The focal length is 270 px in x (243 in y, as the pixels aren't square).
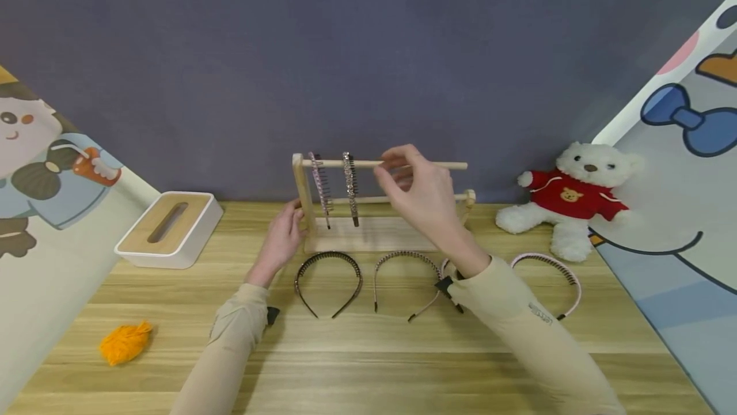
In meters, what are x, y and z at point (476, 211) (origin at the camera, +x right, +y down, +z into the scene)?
(0.268, 0.011, 0.652)

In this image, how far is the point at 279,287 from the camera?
50.6 centimetres

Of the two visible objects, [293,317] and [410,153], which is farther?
[293,317]

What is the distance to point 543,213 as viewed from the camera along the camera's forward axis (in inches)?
23.48

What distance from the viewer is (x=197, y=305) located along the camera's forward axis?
48.0cm

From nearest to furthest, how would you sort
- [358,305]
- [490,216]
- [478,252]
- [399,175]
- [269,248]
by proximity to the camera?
[478,252]
[399,175]
[269,248]
[358,305]
[490,216]

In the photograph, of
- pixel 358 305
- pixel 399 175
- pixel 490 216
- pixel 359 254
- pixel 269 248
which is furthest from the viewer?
pixel 490 216

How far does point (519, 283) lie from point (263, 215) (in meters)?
0.55

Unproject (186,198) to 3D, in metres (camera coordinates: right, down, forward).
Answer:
(-0.393, -0.023, 0.591)

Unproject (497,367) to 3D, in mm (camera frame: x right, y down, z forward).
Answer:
(207, 277, 420)

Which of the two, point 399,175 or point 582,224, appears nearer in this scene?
point 399,175

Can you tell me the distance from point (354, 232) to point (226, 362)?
333 millimetres

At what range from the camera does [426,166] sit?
0.998 ft

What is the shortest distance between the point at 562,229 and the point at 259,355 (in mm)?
637

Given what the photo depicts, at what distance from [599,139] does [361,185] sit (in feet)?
1.74

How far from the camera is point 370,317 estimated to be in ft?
1.53

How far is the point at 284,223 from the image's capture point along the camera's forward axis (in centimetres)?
44.7

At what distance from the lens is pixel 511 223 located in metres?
0.59

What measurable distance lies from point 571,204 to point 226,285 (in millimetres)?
723

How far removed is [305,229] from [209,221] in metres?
0.25

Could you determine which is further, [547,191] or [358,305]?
[547,191]

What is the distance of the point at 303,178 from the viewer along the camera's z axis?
0.42 metres

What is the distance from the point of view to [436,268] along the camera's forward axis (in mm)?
520
